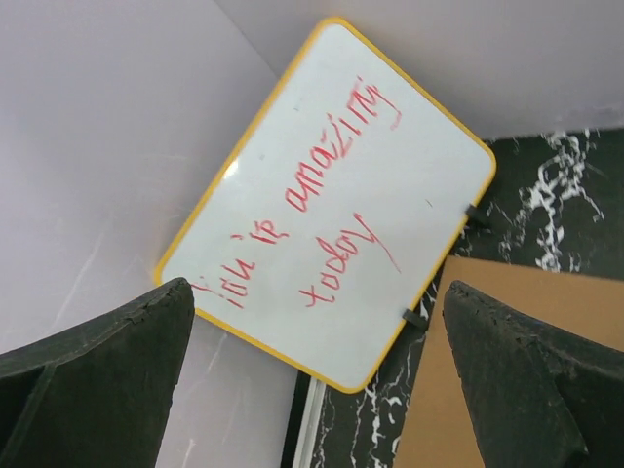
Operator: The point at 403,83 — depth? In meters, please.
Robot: 0.481 meters
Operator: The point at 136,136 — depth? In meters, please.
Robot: 0.396 meters
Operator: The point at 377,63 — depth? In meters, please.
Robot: 0.468 meters
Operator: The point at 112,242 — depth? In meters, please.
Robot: 0.383 meters
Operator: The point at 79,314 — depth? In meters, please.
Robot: 0.360 meters
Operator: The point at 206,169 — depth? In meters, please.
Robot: 0.468 meters
